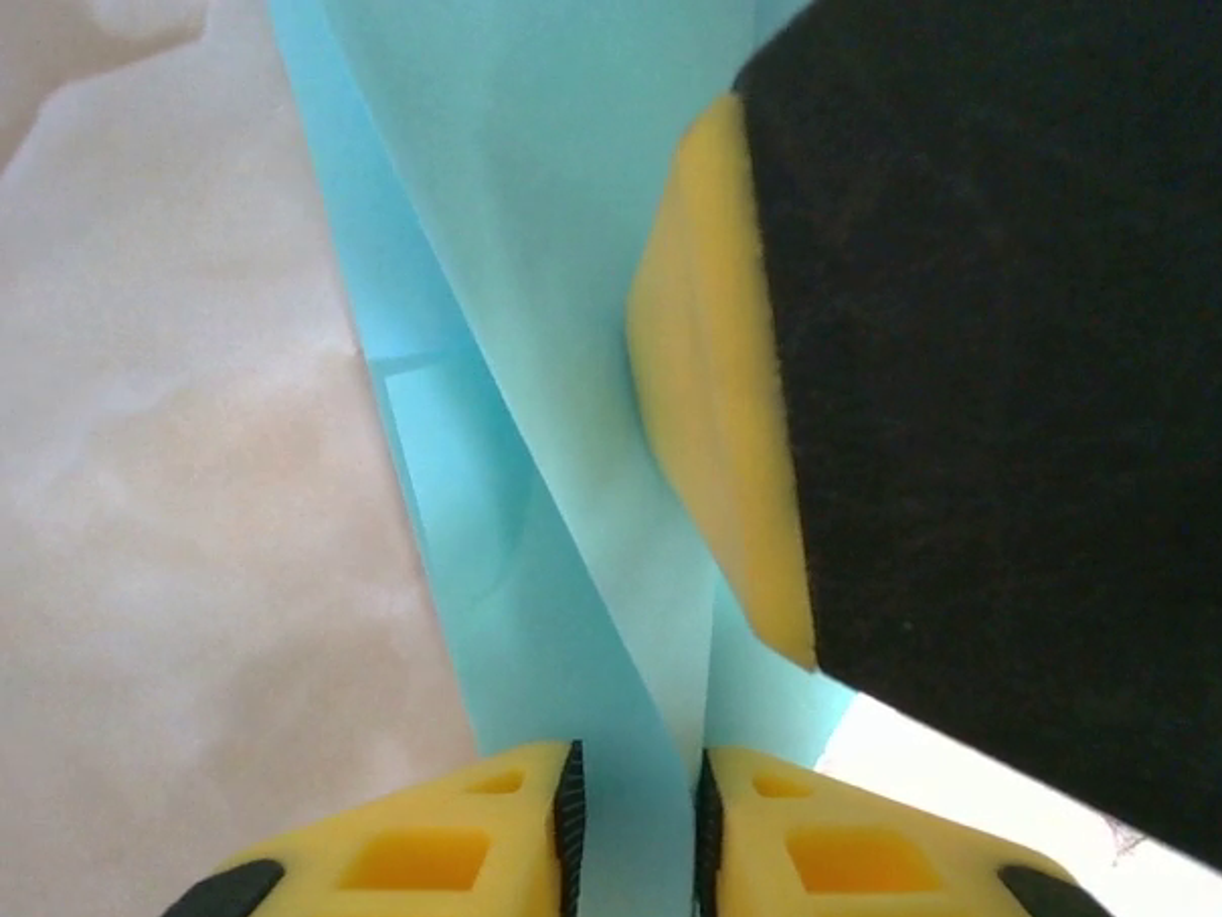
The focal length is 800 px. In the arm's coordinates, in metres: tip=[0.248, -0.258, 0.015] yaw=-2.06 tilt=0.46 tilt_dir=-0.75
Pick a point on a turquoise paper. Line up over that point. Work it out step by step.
Turquoise paper: at (496, 132)
Going straight down, the gripper lands at: (640, 783)
Gap right in the image ≈ -0.017 m
Gap up in the image ≈ 0.076 m
Image right, in the arm's axes = (cos(yaw), sin(yaw)) = (cos(-2.06), sin(-2.06)) = (-0.470, -0.883)
Image up, in the arm's axes = (-sin(yaw), cos(yaw)) = (0.883, -0.470)
Move = gap right × image right + gap up × image up = -0.017 × (-0.470, -0.883) + 0.076 × (0.883, -0.470) = (0.075, -0.021) m
New position = tip + move = (0.248, -0.258) + (0.075, -0.021) = (0.323, -0.279) m
Distance to move = √(0.075² + (-0.021)²) = 0.078 m
Lined up to begin with (within 0.02 m)? 0.078 ≥ 0.02, so no
